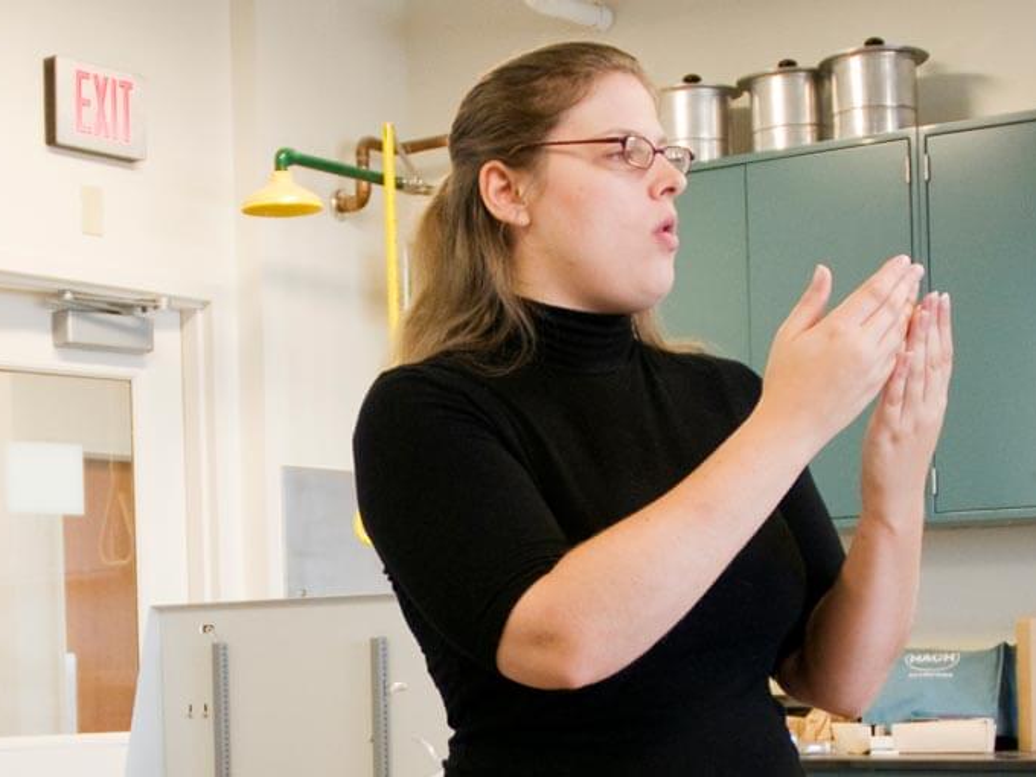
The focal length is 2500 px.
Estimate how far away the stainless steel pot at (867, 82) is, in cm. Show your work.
Opposite edges: (822, 62), (927, 62)
True size ≈ 24.3 cm
Apparent size = 927 - 822 = 105 px
Depth = focal length * true size / apparent size = 2500 * 24.3 / 105 = 578.6 cm
